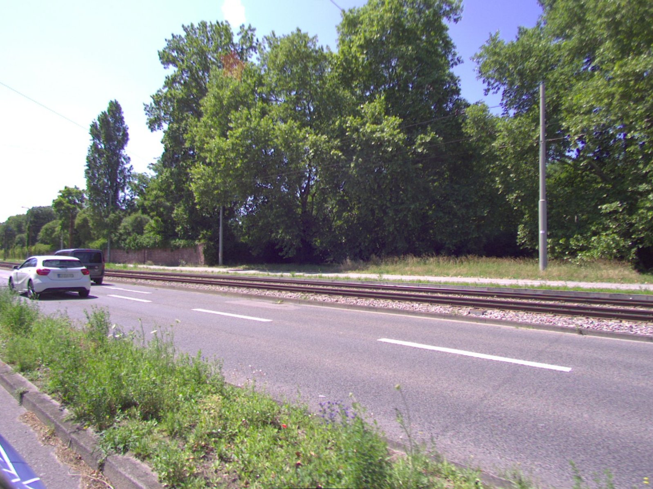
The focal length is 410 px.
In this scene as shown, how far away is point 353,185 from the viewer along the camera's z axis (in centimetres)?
2939

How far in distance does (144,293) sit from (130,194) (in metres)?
49.4

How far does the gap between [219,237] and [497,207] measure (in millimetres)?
26237

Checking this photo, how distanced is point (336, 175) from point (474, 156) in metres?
14.6

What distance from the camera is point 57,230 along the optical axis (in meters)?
73.1

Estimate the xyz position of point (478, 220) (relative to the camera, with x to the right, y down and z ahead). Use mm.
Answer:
(12131, -1856, 32811)

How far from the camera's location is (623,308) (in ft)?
34.5

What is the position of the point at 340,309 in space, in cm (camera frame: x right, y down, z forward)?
(40, 187, 1205)

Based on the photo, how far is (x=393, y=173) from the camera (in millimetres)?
29173

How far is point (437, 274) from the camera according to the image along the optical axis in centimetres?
2281

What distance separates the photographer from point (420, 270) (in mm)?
24412

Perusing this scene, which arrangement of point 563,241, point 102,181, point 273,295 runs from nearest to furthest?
point 273,295
point 563,241
point 102,181

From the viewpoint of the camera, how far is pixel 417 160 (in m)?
34.5

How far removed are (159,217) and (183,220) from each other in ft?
18.5

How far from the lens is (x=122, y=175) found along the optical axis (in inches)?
2391

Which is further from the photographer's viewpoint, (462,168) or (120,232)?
(120,232)

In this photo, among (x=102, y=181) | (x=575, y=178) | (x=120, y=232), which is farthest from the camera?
(x=102, y=181)

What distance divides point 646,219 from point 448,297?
1814 cm

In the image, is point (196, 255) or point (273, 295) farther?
point (196, 255)

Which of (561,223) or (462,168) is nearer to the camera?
(561,223)

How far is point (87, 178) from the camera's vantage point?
5773 cm

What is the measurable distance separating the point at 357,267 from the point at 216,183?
574 inches

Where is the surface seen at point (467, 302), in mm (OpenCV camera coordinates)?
(3964, 1588, 11492)
